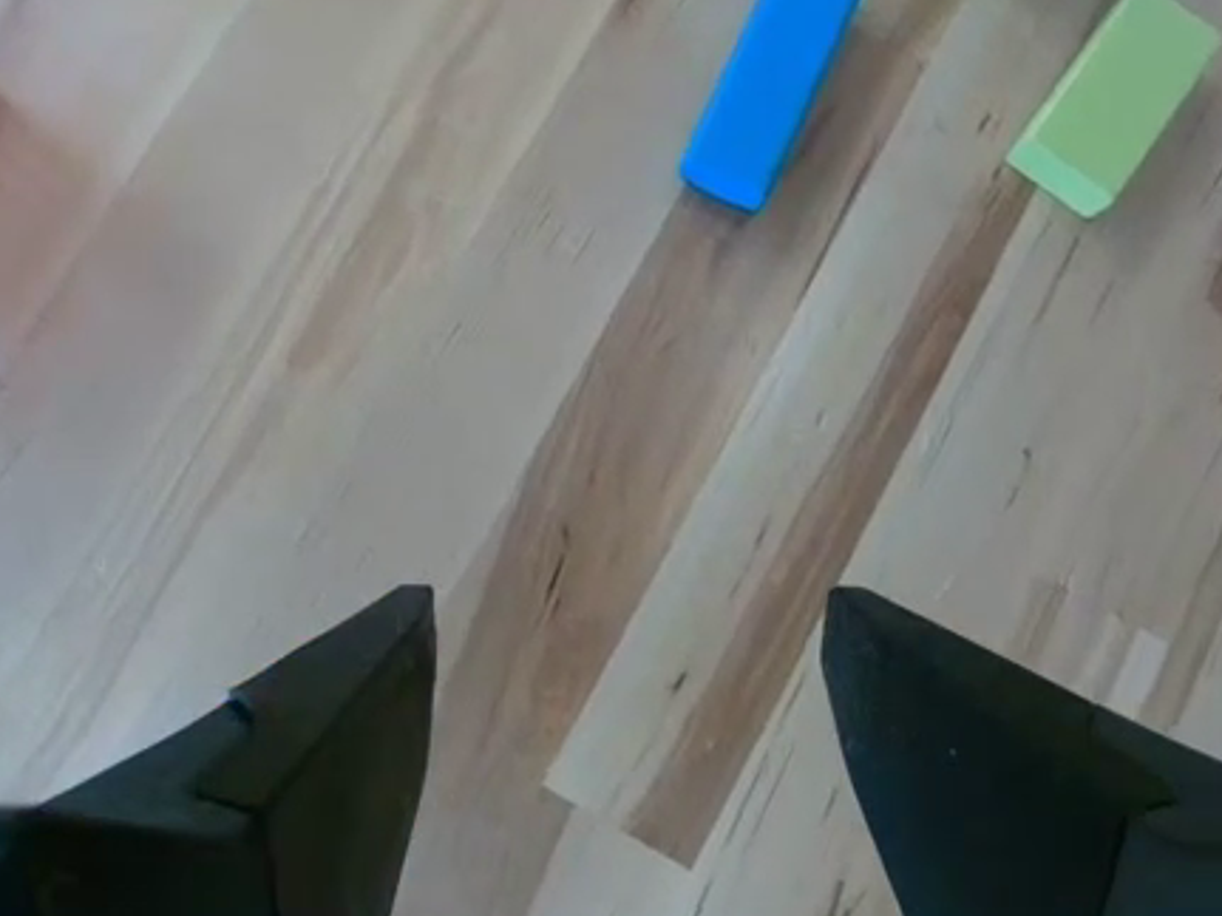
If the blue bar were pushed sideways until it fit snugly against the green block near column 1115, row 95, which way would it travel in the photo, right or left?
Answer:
Right.
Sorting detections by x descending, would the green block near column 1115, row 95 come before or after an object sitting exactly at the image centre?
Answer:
Before.
